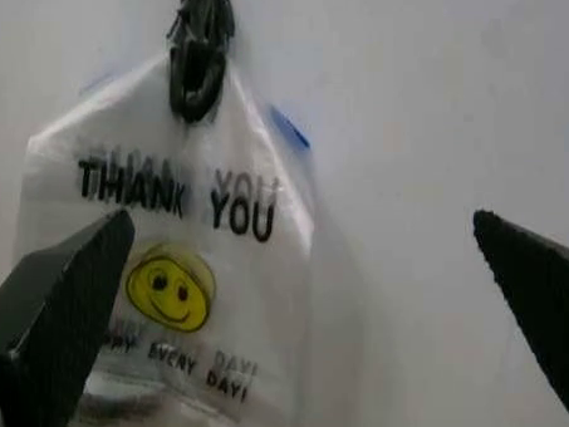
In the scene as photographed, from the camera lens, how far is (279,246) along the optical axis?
0.403 metres

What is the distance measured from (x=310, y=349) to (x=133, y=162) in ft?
0.848

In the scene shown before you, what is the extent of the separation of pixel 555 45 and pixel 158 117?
1.412 ft

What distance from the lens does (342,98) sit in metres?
0.464

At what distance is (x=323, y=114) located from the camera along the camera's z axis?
46.6 cm

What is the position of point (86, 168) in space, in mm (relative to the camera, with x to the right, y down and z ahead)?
(-209, -35, 415)

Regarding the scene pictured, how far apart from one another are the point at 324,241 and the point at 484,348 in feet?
0.660

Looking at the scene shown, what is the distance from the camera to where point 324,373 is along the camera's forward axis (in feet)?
1.594

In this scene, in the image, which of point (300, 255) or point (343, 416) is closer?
point (300, 255)

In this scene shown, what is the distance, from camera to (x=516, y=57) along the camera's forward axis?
0.452 metres

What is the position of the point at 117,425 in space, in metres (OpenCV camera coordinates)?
(-0.192, 0.182, 0.454)

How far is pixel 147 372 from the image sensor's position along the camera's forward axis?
1.528ft

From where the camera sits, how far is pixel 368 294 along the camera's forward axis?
47.7 cm

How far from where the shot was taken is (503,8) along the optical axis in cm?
44.9

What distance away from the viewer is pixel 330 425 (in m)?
0.489

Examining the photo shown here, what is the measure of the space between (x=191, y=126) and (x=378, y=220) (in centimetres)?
22.4

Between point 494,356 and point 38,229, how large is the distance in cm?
50.7

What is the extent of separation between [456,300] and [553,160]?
0.500 ft

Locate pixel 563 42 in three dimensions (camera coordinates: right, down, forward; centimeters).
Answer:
(29.4, -13.6, 44.9)
